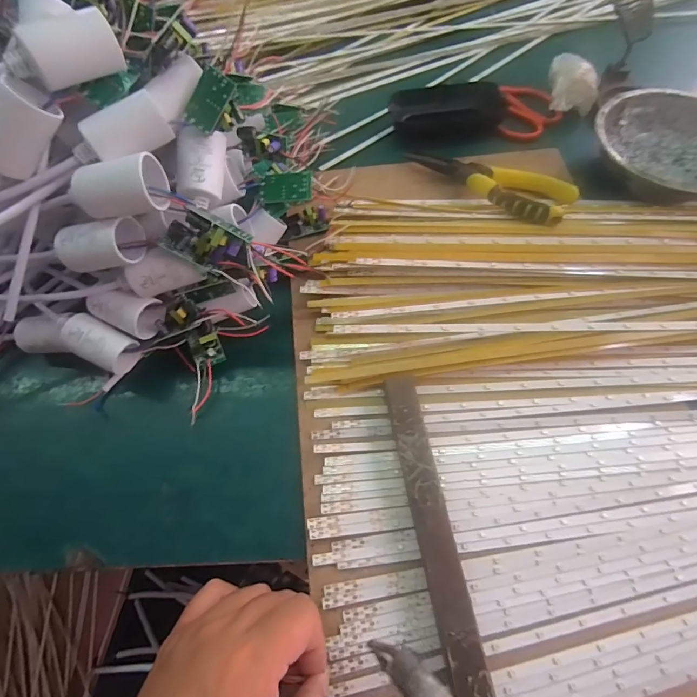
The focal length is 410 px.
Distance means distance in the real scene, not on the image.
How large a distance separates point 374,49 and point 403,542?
51.7cm

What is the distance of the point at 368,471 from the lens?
0.266m

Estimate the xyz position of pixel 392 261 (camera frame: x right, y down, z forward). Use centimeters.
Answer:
(3.3, -6.5, 30.6)

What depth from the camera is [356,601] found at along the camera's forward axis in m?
0.234

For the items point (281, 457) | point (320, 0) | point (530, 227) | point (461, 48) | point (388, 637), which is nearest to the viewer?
point (388, 637)

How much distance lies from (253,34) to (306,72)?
88 mm

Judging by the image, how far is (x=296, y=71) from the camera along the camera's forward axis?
451 millimetres

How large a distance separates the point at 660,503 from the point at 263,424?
25.6cm

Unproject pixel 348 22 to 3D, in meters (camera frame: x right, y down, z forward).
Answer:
(0.000, -0.384, 0.484)

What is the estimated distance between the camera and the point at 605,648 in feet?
0.724

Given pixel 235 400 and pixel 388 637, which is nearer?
pixel 388 637

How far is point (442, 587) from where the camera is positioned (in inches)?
8.74

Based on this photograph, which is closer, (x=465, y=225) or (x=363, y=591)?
(x=363, y=591)

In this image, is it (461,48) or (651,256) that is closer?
(651,256)

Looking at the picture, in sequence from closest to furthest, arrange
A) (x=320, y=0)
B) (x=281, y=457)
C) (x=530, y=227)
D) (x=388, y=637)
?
1. (x=388, y=637)
2. (x=281, y=457)
3. (x=530, y=227)
4. (x=320, y=0)

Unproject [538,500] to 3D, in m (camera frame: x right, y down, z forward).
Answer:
(0.117, 0.094, 0.254)

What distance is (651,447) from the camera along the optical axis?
0.266 m

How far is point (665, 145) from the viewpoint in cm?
38.2

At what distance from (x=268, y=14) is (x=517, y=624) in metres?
0.646

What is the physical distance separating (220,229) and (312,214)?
0.132 m

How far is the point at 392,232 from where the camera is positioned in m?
0.325

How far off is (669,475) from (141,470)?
0.341 m

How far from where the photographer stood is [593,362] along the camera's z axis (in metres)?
0.291
